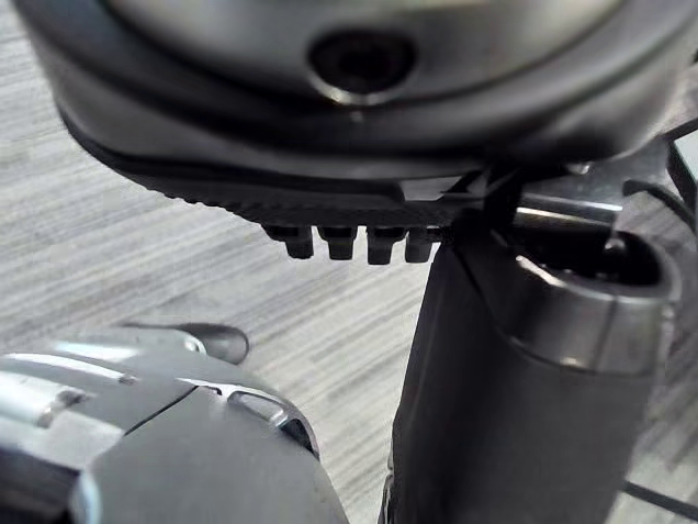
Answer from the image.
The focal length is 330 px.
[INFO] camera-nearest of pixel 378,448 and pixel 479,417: Pixel 479,417
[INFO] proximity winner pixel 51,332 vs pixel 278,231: Pixel 278,231
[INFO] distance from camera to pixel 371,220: 81 millimetres
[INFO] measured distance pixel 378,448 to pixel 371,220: 650 millimetres
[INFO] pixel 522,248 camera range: 47 millimetres
